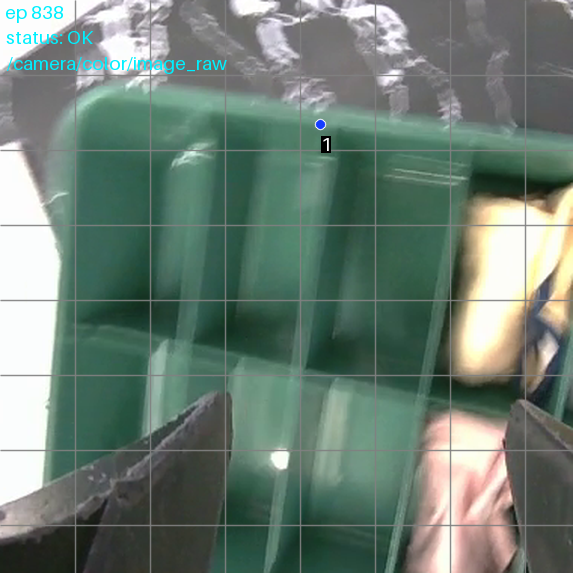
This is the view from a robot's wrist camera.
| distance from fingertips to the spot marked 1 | 14.7 cm |
